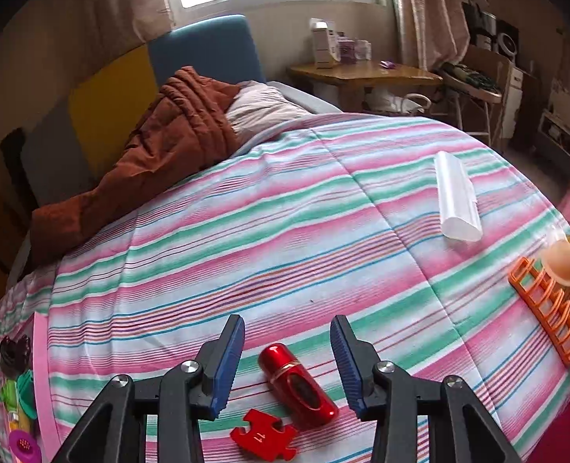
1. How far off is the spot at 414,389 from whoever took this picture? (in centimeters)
5.7 centimeters.
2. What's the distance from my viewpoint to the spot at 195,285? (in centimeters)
23.8 centimeters.
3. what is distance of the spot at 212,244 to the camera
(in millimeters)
274 millimeters.
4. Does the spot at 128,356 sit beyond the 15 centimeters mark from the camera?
Yep.
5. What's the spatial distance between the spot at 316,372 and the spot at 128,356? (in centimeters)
19.0 centimeters.
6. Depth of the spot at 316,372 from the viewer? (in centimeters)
16.0 centimeters.
